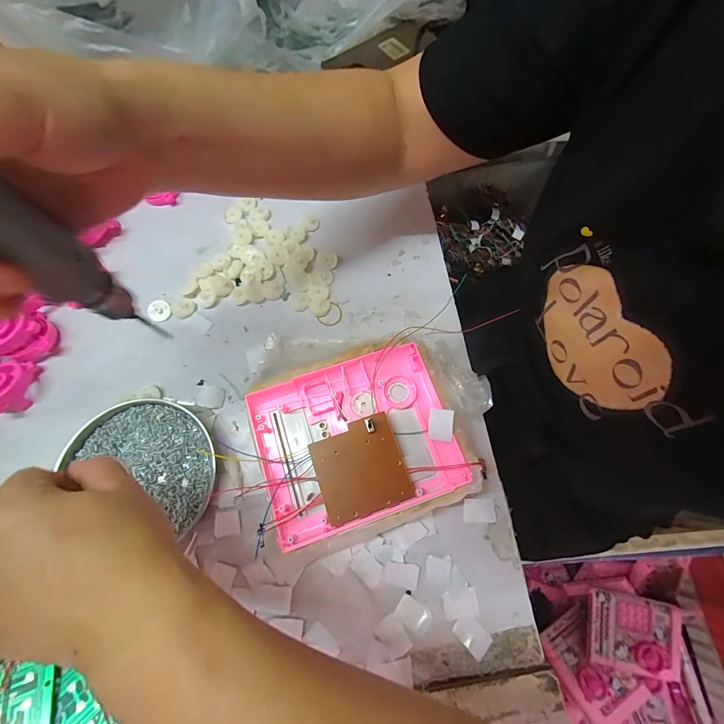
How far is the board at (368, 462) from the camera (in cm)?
28.3
